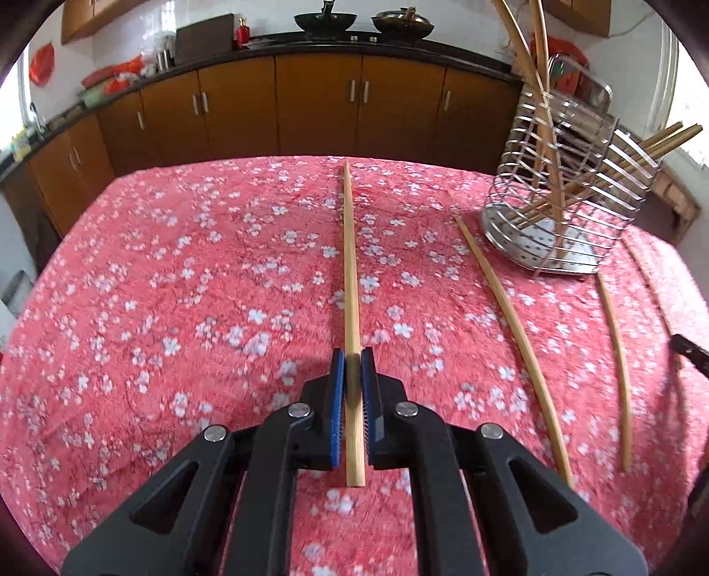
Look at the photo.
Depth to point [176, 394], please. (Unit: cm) 10.5
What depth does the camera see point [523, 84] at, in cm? 81.2
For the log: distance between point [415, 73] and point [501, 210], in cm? 108.7
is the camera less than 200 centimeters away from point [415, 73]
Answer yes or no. Yes.
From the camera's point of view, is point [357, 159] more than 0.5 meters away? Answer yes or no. No.
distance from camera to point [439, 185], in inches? 9.4
